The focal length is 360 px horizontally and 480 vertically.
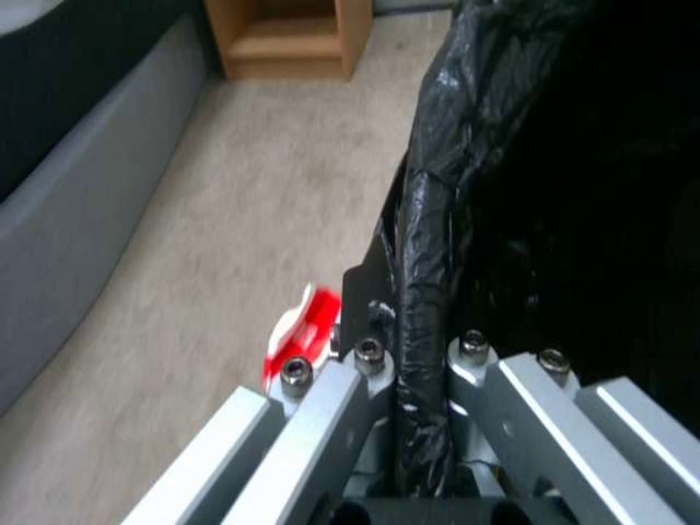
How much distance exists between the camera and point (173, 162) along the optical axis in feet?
2.906

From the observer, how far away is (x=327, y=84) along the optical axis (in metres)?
1.004

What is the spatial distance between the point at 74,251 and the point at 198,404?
318mm

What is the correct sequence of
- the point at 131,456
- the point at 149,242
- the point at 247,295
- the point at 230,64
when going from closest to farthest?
the point at 131,456
the point at 247,295
the point at 149,242
the point at 230,64

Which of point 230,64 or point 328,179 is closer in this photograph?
point 328,179

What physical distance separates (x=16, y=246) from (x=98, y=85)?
26.7cm

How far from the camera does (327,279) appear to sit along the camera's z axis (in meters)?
0.619

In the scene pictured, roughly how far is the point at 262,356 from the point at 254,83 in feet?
2.457

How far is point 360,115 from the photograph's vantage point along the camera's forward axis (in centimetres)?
89.7

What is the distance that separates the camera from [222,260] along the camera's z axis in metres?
0.677

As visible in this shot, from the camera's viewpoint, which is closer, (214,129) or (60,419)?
(60,419)

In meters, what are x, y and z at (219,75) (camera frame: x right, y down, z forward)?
(-0.415, -0.456, 1.125)

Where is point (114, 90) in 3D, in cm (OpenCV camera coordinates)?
(-46.2, -25.9, 68.9)

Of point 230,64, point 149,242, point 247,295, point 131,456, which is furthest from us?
point 230,64

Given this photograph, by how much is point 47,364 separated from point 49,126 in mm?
297

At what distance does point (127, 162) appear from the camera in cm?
72.2

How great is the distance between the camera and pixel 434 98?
121 mm

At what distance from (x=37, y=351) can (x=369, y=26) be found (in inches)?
41.99

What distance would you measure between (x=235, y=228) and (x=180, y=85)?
1.416 ft

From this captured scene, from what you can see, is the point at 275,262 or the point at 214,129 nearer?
the point at 275,262

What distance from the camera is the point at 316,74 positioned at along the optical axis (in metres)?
1.024

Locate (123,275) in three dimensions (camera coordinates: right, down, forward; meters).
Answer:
(-0.443, 0.013, 0.689)

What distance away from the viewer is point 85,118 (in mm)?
629
